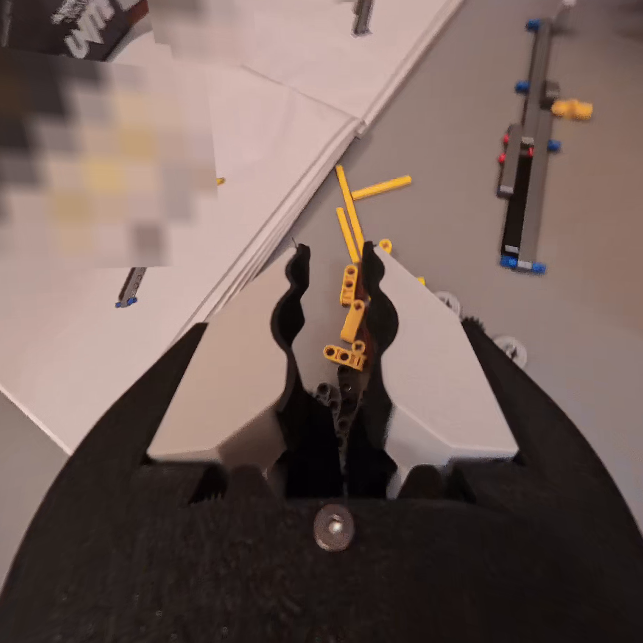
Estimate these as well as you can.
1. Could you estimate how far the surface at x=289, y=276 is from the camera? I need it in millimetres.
114 millimetres
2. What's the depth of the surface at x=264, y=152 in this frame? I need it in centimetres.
22.4 centimetres
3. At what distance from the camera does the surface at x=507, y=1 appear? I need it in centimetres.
23.9 centimetres
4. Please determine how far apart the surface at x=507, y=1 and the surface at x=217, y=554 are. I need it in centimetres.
37.9 centimetres
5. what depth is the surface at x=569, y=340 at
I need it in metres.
0.176 metres
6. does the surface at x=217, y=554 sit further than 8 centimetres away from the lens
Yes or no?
No
